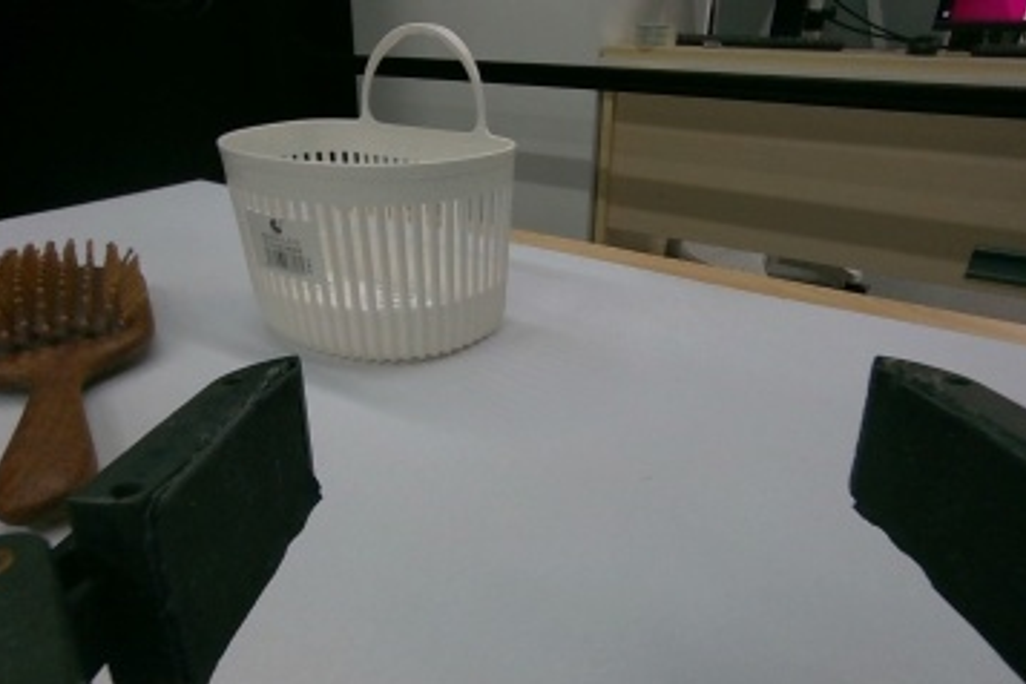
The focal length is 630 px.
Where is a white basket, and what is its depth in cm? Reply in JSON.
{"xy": [372, 199], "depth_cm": 27.7}
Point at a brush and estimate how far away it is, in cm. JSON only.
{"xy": [50, 317], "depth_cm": 30.4}
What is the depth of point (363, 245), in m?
0.29
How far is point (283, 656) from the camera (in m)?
0.17
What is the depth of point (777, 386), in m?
0.31
